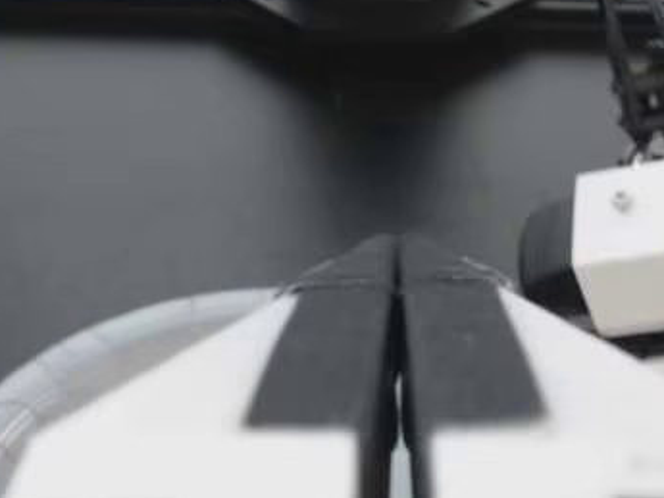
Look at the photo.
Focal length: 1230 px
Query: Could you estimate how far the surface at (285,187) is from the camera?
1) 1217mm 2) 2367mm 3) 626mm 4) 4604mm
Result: 3) 626mm
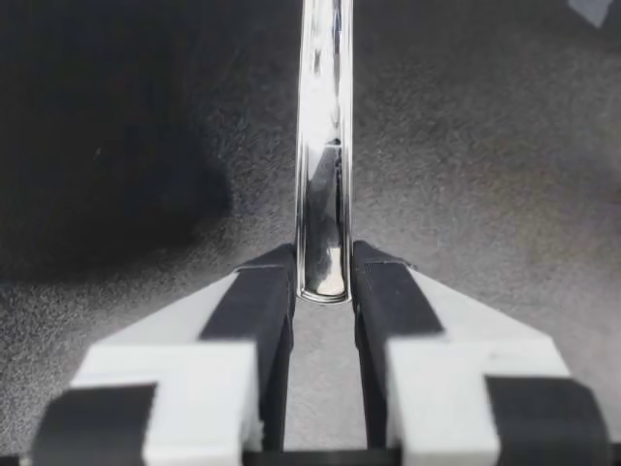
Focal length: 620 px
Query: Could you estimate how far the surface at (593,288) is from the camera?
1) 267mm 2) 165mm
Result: 1) 267mm
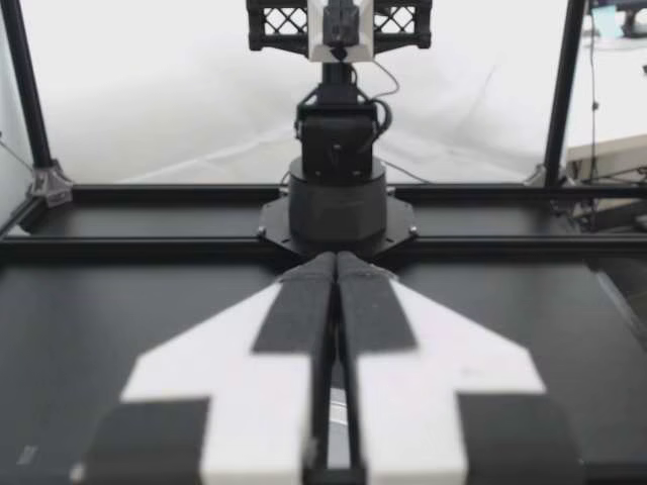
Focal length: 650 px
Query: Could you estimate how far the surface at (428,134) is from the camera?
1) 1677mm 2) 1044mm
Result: 2) 1044mm
